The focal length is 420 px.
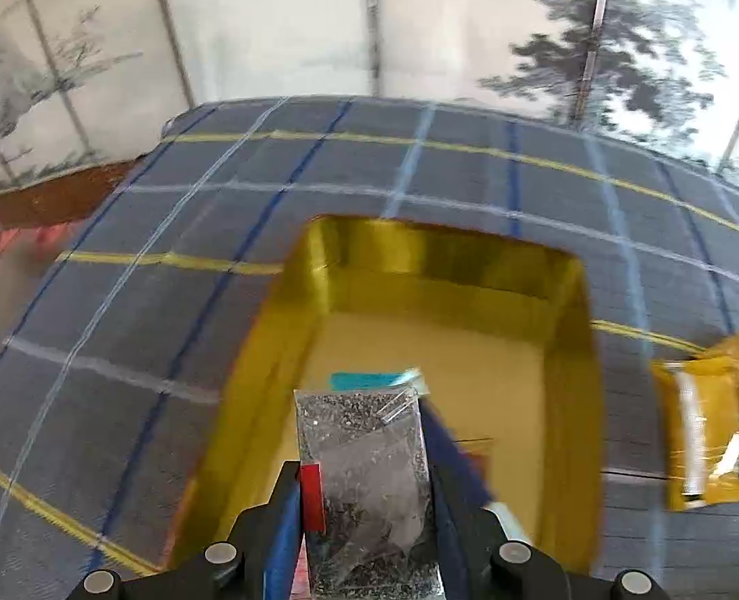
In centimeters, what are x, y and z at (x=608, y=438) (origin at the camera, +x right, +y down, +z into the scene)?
(14.2, 7.7, 20.8)

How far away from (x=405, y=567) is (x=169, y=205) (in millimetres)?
396

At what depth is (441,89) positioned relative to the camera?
919 millimetres

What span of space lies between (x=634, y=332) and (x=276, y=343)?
0.25 m

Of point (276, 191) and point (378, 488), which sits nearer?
point (378, 488)

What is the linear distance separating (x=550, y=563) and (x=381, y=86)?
3.491 feet

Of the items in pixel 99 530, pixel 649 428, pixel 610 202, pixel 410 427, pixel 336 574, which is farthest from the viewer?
pixel 610 202

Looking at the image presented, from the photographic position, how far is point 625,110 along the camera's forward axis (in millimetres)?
795

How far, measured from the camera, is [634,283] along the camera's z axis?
29.0cm

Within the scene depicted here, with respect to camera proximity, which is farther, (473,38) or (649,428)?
(473,38)

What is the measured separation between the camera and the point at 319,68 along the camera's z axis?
0.92 m

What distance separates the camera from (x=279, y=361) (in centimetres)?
24.5

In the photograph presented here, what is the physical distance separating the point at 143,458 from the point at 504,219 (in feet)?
1.06

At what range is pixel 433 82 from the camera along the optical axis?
911 millimetres

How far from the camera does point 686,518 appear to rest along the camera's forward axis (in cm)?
16.8

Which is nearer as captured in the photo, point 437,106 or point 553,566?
point 553,566

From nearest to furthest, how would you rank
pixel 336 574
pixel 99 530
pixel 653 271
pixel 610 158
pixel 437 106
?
pixel 336 574 → pixel 99 530 → pixel 653 271 → pixel 610 158 → pixel 437 106

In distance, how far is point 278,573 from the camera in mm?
70

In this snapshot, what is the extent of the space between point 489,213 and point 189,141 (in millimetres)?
380

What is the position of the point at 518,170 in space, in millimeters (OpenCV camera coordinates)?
(149, -136, 393)

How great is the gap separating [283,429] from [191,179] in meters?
0.31

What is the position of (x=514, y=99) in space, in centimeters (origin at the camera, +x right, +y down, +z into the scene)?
(33.8, -49.0, 87.6)

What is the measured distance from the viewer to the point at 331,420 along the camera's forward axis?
110 mm
